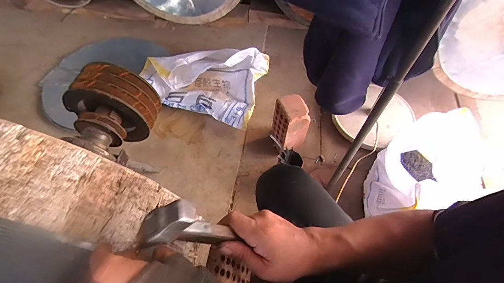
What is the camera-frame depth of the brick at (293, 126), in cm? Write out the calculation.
Edges: (295, 94), (287, 149)
True size across the line of sight ≈ 18.9 cm
Apparent size = √((295 - 287)² + (149 - 94)²) = 56 px
Focal length ≈ 280 px
Depth = focal length × true size / apparent size = 280 × 18.9 / 56 = 94.5 cm
